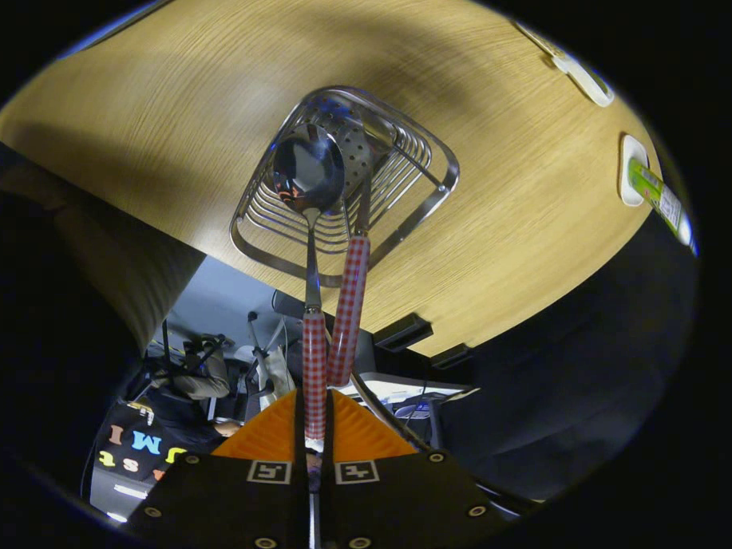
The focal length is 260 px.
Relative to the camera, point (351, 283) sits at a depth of 11.3cm.
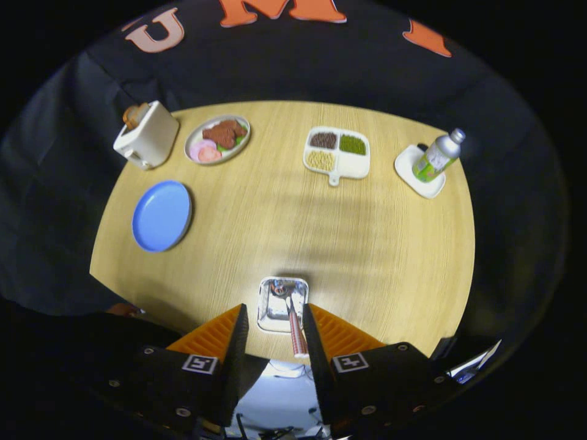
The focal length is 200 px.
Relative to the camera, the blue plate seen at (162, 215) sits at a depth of 43.1cm.
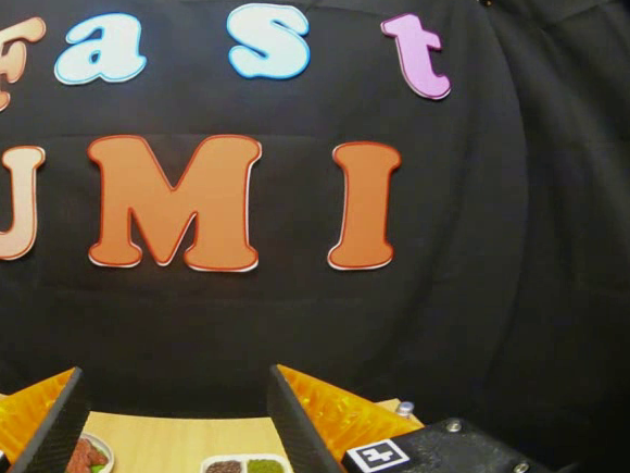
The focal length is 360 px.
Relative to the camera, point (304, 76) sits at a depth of 72.4cm.
